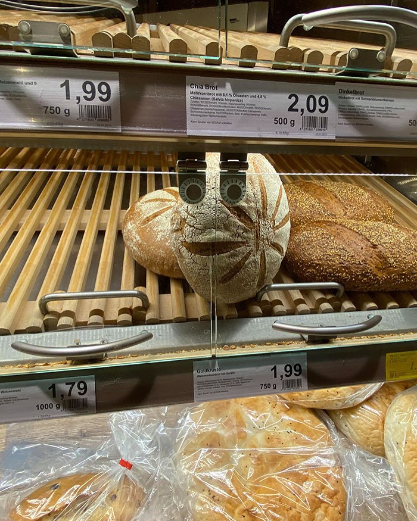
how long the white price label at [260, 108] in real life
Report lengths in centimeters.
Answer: 17.4 centimetres
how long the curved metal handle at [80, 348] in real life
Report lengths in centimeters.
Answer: 17.6 centimetres
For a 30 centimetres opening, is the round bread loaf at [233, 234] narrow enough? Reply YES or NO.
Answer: YES
